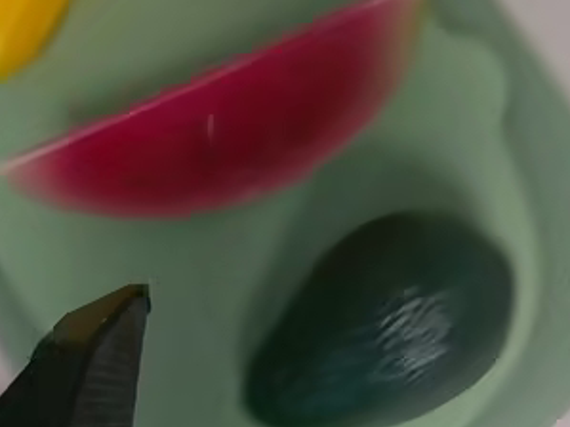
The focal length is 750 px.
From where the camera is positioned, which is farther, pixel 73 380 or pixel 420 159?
pixel 420 159

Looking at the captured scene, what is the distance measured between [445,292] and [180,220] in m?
0.103

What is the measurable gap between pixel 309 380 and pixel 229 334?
4.6 centimetres

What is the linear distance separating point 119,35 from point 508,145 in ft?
0.477

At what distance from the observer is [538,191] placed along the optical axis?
25.7 centimetres

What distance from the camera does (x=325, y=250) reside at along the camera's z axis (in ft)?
0.871

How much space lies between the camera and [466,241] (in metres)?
0.223

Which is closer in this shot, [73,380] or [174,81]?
[73,380]

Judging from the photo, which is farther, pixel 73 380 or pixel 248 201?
pixel 248 201

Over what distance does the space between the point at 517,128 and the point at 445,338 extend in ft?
0.278

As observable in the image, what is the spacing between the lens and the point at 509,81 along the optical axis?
261 mm

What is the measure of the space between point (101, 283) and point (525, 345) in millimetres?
152

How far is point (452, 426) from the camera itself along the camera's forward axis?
25.4 centimetres

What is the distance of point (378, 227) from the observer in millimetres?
232

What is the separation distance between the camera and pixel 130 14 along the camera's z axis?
28.1cm

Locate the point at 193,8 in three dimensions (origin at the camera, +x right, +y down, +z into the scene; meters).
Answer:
(-0.033, -0.074, 0.278)

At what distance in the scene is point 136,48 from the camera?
0.918 feet

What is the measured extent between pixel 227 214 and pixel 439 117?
82 mm

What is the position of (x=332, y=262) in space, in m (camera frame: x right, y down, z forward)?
(0.015, 0.015, 0.235)

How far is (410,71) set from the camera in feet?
0.873

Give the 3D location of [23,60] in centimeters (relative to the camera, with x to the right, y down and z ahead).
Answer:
(-9.6, -5.6, 28.3)
